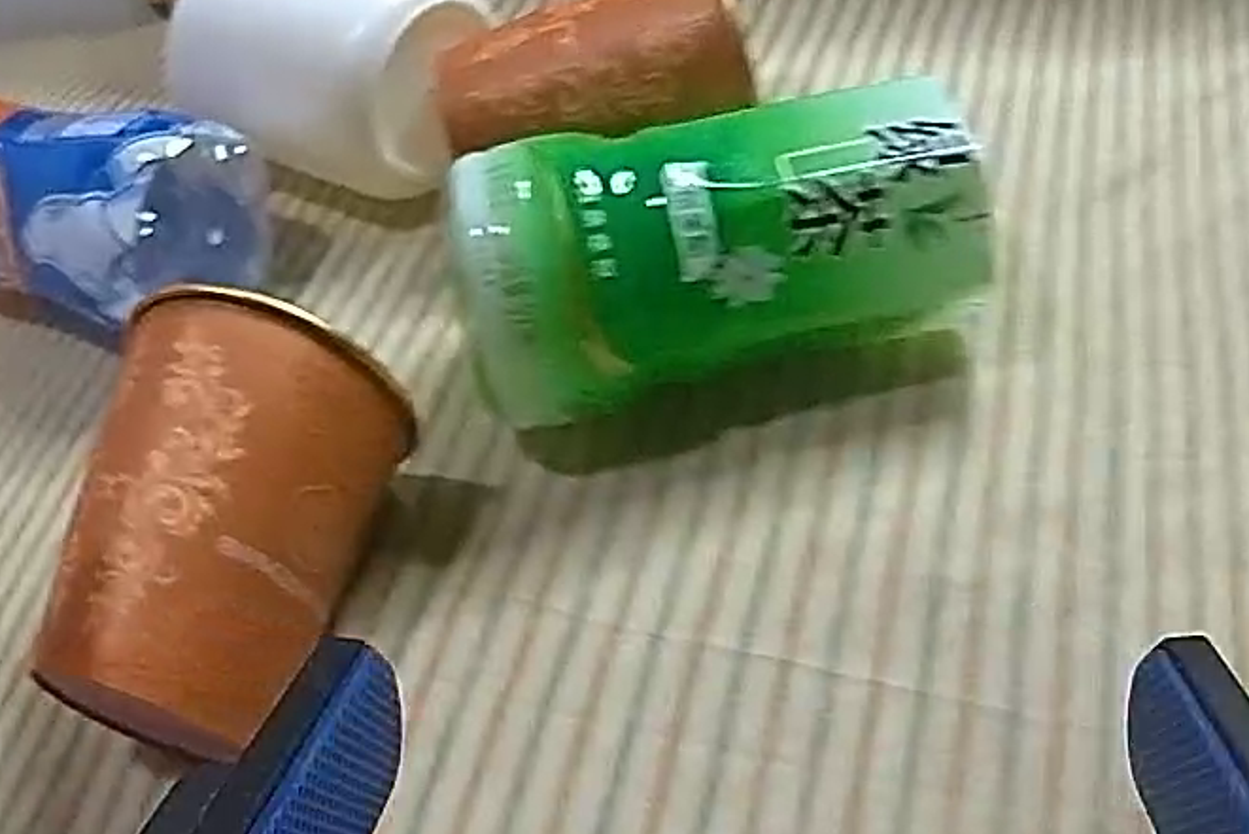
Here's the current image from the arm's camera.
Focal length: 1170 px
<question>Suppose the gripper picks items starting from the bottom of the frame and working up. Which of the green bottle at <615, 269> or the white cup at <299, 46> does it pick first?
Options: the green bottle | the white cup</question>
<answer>the green bottle</answer>
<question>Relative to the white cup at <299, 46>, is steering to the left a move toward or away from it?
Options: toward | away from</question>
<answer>toward</answer>
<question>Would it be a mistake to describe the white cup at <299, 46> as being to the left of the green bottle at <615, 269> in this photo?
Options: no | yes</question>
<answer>no</answer>
